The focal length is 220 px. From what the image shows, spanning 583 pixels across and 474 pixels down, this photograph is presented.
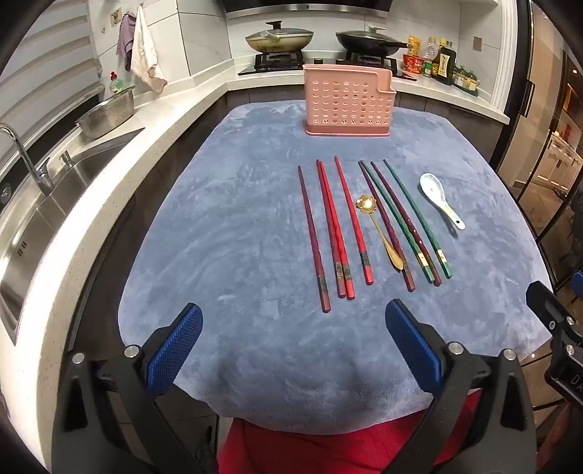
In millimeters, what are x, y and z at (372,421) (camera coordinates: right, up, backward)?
(72, -167, -141)

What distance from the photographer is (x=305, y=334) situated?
0.20 metres

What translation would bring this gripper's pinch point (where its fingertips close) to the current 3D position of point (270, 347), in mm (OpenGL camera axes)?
(-20, -71, -65)

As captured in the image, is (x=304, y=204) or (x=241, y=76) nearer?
(x=304, y=204)

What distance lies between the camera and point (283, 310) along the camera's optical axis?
0.22 metres

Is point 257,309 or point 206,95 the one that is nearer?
point 257,309

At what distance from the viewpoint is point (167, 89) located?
658mm

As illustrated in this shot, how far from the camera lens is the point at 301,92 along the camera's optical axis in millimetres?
712

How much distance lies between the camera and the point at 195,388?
0.17 m

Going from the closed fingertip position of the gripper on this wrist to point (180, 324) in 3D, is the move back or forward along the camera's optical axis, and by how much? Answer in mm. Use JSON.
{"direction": "back", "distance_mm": 43}

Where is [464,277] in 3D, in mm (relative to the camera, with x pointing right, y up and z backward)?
(216, -51, -217)

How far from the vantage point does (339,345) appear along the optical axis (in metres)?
0.19

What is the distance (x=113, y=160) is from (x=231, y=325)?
0.43m

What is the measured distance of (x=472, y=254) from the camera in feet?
0.77

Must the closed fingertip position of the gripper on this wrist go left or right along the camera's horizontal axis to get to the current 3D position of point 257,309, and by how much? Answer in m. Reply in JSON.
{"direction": "left", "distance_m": 0.035}

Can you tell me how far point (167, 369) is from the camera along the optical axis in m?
0.07

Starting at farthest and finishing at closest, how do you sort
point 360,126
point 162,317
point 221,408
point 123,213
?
point 360,126 > point 123,213 > point 162,317 > point 221,408

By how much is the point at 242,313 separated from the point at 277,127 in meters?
0.41

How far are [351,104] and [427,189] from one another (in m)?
0.22

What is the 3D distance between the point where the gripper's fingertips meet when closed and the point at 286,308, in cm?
9.7

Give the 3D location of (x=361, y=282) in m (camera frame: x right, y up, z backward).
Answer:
(0.075, -0.049, -0.232)

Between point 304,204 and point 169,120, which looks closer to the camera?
point 304,204

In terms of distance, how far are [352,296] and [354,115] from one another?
1.166 ft

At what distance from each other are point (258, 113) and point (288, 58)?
1.903 feet

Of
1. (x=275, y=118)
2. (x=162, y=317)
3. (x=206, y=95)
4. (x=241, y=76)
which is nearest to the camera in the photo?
(x=162, y=317)

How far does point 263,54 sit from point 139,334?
1117 mm

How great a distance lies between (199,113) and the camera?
52.6cm
